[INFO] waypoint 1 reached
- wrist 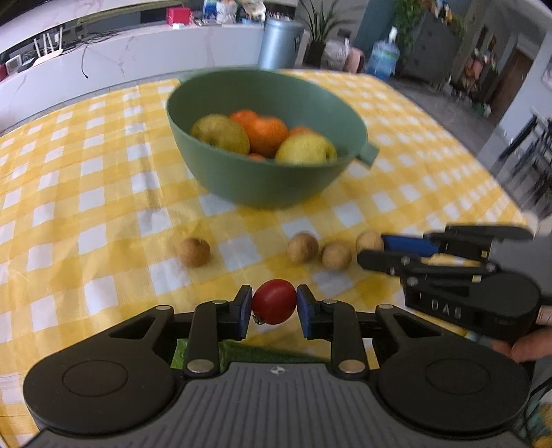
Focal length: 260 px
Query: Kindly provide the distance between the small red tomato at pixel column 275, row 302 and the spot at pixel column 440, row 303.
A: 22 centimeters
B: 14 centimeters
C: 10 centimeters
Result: C
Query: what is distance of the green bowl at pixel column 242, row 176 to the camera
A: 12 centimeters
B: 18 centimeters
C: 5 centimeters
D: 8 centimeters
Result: B
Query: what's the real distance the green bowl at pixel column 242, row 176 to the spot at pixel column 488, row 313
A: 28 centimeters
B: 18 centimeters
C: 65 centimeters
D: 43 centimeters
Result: B
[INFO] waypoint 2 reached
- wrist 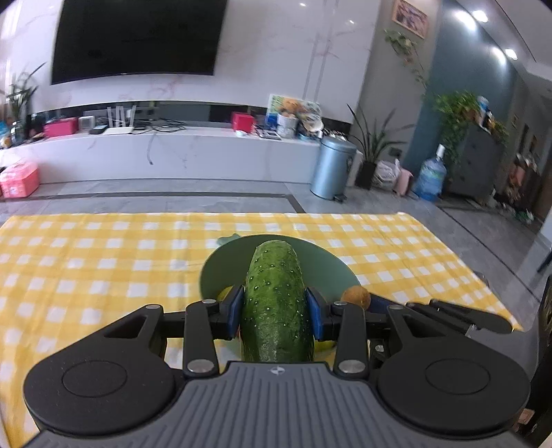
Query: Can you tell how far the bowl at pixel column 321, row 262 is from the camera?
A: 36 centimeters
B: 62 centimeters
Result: A
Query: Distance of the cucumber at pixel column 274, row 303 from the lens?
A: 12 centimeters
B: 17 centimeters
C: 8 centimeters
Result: A
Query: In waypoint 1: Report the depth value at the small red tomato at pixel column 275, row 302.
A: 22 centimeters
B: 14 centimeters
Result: B
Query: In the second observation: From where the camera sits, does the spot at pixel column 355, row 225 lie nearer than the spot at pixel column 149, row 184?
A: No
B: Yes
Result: B
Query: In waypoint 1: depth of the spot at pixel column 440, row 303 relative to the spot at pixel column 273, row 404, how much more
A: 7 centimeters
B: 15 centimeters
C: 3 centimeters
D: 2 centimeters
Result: A
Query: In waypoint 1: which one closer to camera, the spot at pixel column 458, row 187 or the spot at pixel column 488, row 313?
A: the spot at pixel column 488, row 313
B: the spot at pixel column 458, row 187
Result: A
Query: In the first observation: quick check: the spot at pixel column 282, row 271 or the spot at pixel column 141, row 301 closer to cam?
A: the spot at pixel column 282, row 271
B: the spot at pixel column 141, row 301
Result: B
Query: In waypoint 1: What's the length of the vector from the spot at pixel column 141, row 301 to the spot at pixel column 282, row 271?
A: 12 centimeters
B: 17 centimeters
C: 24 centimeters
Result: A
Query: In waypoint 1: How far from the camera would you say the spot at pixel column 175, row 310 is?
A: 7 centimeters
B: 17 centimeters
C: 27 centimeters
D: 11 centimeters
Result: B
